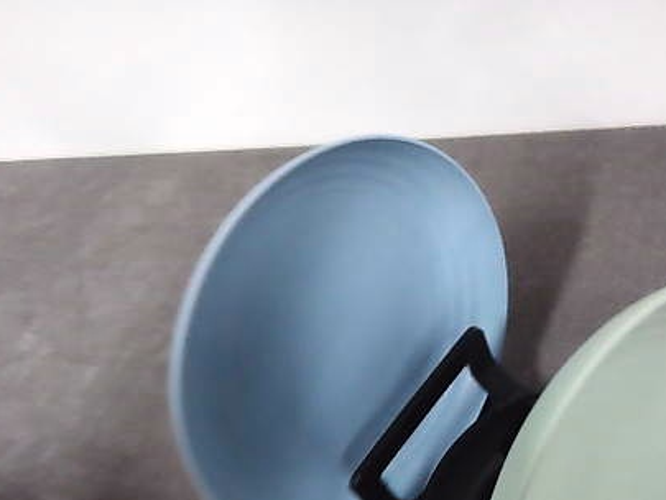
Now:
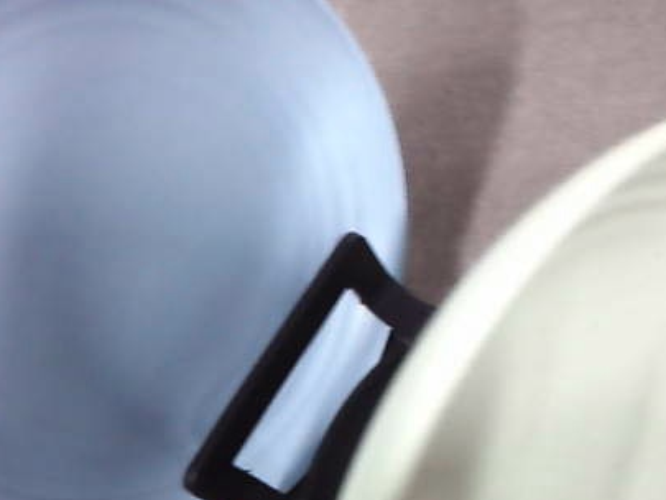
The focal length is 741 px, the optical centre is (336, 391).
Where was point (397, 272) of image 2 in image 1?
[497, 356]
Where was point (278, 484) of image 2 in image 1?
[402, 499]
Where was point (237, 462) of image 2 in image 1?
[381, 477]
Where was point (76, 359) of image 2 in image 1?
[286, 391]
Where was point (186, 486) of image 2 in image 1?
[351, 485]
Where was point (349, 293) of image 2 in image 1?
[465, 368]
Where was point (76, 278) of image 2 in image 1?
[296, 339]
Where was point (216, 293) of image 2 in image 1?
[374, 359]
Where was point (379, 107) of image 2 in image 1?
[497, 246]
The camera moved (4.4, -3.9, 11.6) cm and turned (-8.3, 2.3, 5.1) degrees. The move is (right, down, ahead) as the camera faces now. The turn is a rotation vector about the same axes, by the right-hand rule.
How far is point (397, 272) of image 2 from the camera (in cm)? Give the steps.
Same point in image 1: (497, 356)
Lens distortion: small
With the camera's turn undone = (497, 356) rotated by (8.3, -2.3, -5.1) degrees = (460, 235)
Disparity in x = 460 − 397 = 63 px
Pixels from centre = 460 − 336 = 124 px
Depth = (focal length × move right − pixels from centre × move ahead) / disparity = (741 × 4.4 − 124 × 11.6) / 63 = (3260.4 − 1438.4) / 63 = 1822 / 63 = 28.9 cm
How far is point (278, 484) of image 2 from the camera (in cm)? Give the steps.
Same point in image 1: (402, 499)
Lens distortion: small
With the camera's turn undone = (402, 499) rotated by (8.3, -2.3, -5.1) degrees = (376, 386)
Disparity in x = 376 − 278 = 98 px
Pixels from centre = 376 − 336 = 40 px
Depth = (focal length × move right − pixels from centre × move ahead) / disparity = (741 × 4.4 − 40 × 11.6) / 98 = (3260.4 − 464) / 98 = 2796.4 / 98 = 28.5 cm
